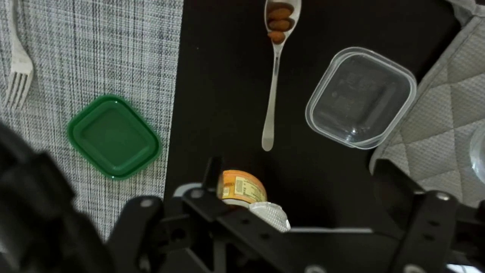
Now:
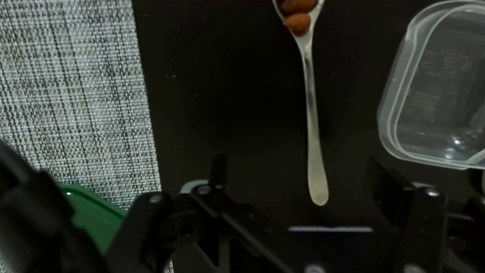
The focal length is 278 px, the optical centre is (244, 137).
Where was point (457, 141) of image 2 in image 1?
[354, 131]
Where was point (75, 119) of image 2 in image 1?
[133, 58]
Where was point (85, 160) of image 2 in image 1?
[131, 85]
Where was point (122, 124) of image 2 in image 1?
[159, 69]
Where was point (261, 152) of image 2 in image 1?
[238, 108]
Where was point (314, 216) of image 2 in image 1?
[262, 158]
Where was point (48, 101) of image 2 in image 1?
[120, 44]
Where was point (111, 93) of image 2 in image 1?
[158, 48]
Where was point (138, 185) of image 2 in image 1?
[158, 109]
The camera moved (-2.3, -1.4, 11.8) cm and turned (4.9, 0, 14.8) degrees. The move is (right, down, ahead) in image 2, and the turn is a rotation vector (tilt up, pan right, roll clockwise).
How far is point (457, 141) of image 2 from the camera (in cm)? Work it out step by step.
In image 1: (354, 131)
Lens distortion: small
With the camera's turn undone = (354, 131) rotated by (-4.9, 0, -14.8) degrees = (352, 127)
Parallax in x = 352 − 457 = -105 px
Pixels from centre = 352 − 244 = 108 px
Depth = (focal length × move right − pixels from centre × move ahead) / parallax = (278 × (-2.3) − 108 × 11.8) / (-105) = (-639.4 − 1274.4) / (-105) = -1913.8 / (-105) = 18.2 cm
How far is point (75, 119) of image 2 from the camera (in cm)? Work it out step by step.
In image 1: (133, 58)
Lens distortion: small
With the camera's turn undone = (133, 58) rotated by (-4.9, 0, -14.8) degrees = (122, 113)
Parallax in x = 122 − 75 = 47 px
Pixels from centre = 122 − 244 = -122 px
Depth = (focal length × move right − pixels from centre × move ahead) / parallax = (278 × (-2.3) − (-122) × 11.8) / 47 = (-639.4 − (-1439.6)) / 47 = 800.2 / 47 = 17.0 cm
